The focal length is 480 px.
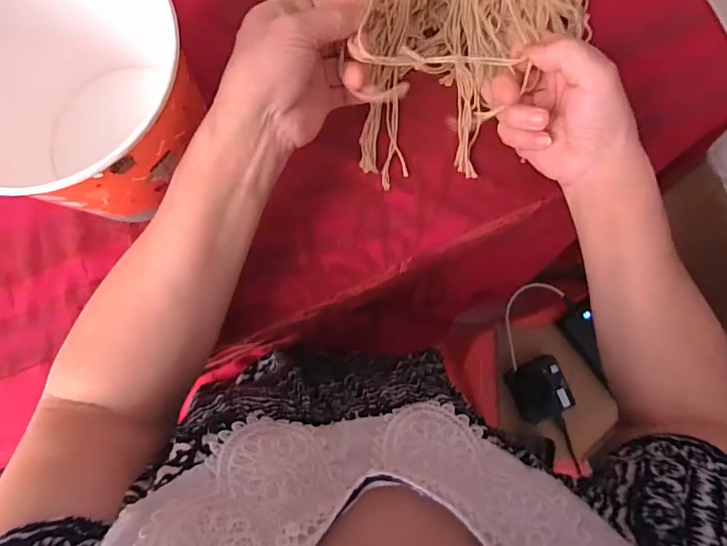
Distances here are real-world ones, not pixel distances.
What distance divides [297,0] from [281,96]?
0.281 ft

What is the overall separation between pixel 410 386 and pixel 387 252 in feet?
0.358

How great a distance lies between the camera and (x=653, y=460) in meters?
0.309

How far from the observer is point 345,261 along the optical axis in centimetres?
39.0

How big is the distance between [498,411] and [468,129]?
452 millimetres

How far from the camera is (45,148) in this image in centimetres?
38.7

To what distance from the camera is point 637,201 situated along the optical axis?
0.334 m

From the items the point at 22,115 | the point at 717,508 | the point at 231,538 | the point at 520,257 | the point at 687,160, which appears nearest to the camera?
the point at 231,538

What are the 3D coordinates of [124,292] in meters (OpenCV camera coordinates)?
(-0.146, 0.012, 0.294)

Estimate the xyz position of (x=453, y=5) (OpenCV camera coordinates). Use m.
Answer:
(0.075, -0.222, 0.399)

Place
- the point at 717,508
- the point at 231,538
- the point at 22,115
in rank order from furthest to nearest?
1. the point at 22,115
2. the point at 717,508
3. the point at 231,538

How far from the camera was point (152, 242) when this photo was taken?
29.8 centimetres

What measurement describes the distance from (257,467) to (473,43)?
36.2cm

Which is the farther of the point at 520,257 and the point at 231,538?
the point at 520,257

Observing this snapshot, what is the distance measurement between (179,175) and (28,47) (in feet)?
0.552

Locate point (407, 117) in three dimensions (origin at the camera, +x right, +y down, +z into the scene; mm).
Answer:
(37, -131, 403)

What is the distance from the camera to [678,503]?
0.274 meters

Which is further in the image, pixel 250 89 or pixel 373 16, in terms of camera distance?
pixel 373 16

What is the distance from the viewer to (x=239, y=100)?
28.3 centimetres

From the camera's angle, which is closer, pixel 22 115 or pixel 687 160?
pixel 22 115

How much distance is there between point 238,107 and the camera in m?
0.284

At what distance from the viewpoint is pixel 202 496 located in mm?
233

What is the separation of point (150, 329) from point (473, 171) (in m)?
0.269
